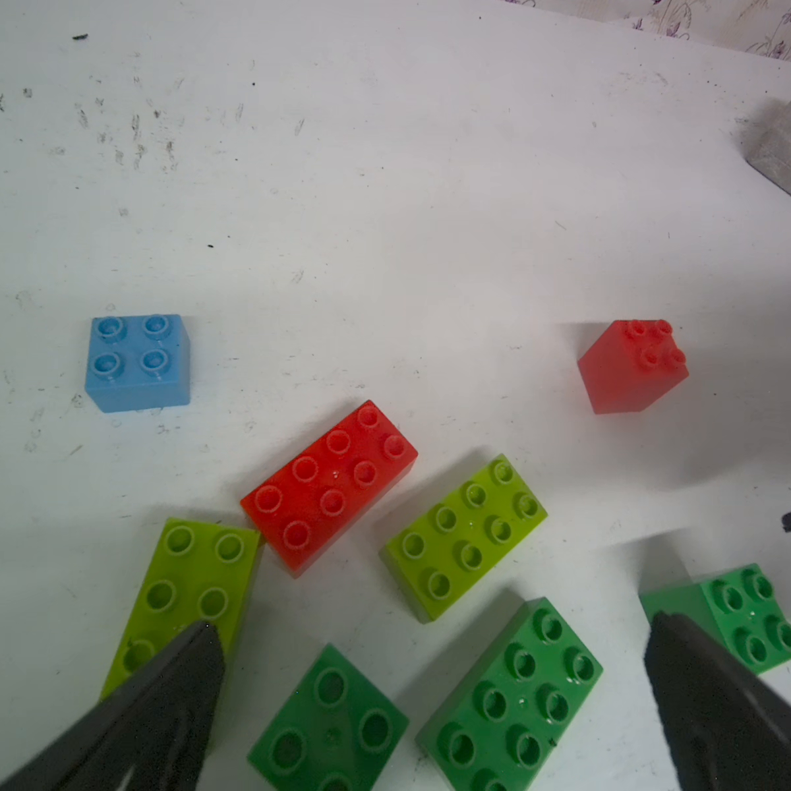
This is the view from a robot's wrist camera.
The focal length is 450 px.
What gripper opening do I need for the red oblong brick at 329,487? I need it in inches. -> 1.2 in
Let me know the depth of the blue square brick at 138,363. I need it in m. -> 0.174 m
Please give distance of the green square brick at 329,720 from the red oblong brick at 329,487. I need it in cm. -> 7.1 cm
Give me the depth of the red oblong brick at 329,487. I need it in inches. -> 6.8 in
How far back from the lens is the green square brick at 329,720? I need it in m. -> 0.124 m
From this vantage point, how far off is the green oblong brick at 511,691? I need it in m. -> 0.155 m
